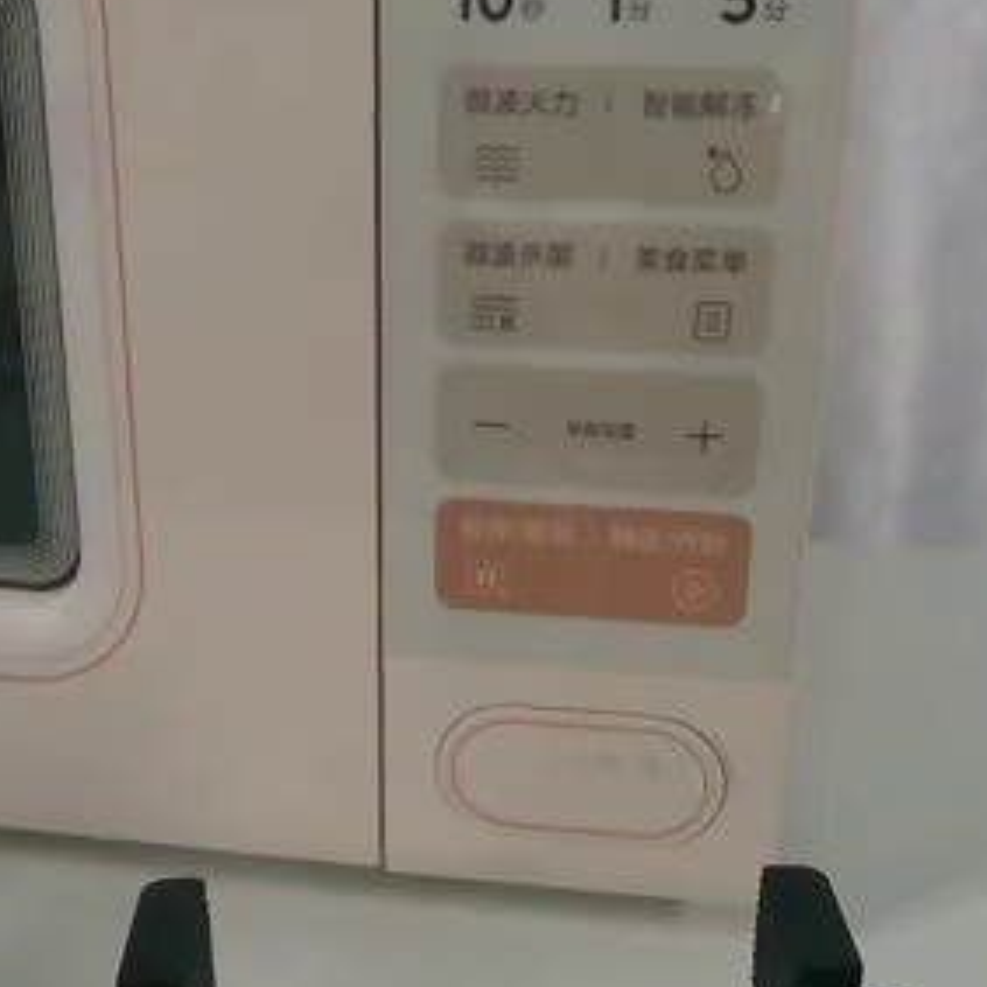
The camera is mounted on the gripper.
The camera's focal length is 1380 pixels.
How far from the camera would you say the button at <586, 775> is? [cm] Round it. about 28 centimetres
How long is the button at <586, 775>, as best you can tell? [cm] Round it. about 6 centimetres
